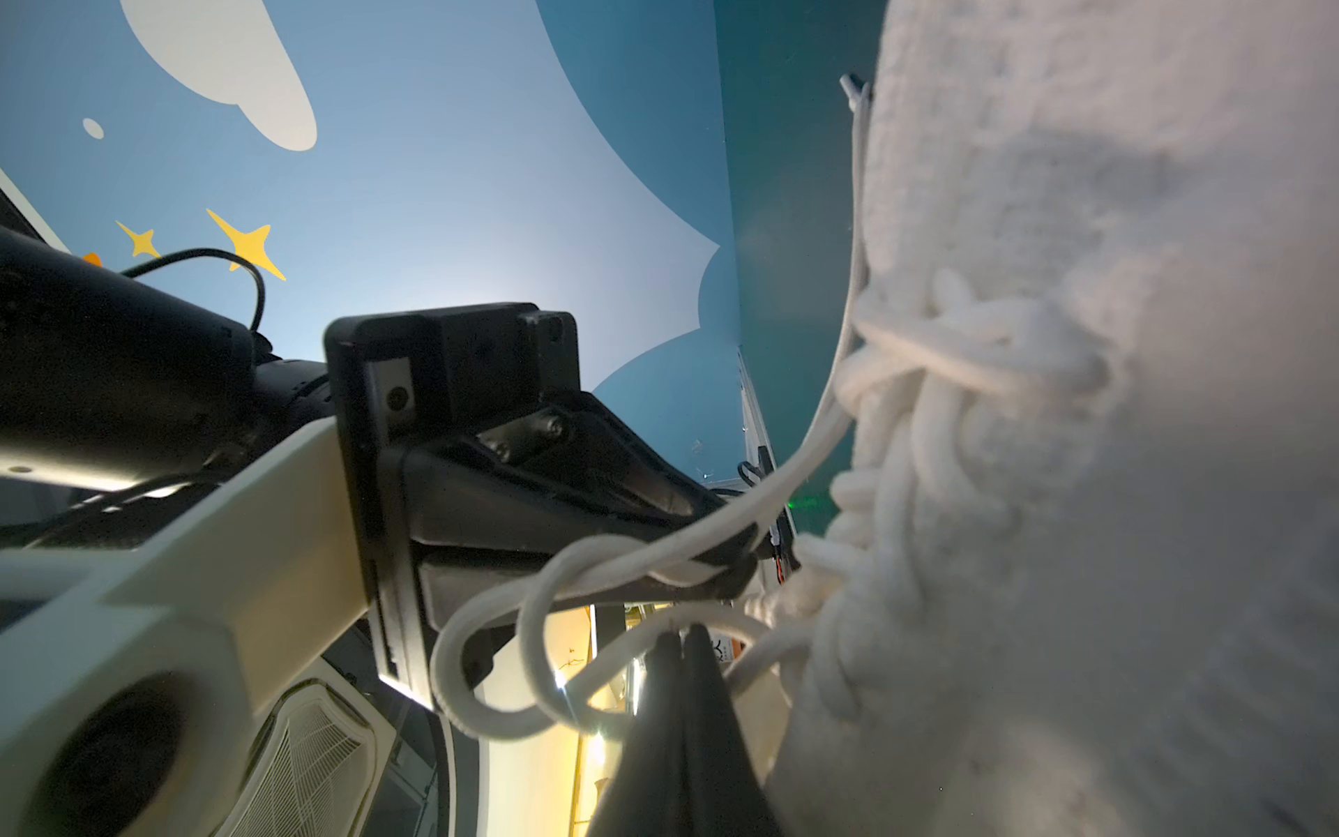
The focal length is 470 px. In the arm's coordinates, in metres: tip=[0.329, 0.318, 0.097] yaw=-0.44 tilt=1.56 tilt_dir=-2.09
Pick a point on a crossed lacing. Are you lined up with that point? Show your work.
Crossed lacing: at (997, 347)
Where the gripper would land if lowered vertically: (672, 651)
Error right in the image ≈ -0.062 m (as if seen from straight overhead; perspective puts the point's pixel right of the landing spot)
Error up in the image ≈ 0.019 m
Image right, in the arm's axes = (cos(yaw), sin(yaw)) = (cos(-0.44), sin(-0.44)) = (0.905, -0.426)
Image up, in the arm's axes = (-sin(yaw), cos(yaw)) = (0.426, 0.905)
Move = error right * image right + error up * image up = -0.062 * (0.905, -0.426) + 0.019 * (0.426, 0.905) = (-0.048, 0.044) m
Target = tip + move = (0.329, 0.318) + (-0.048, 0.044) = (0.281, 0.362) m
Distance to move = sqrt((-0.048)^2 + 0.044^2) = 0.065 m
Lined up (within 0.02 m)? 0.065 >= 0.02, so no
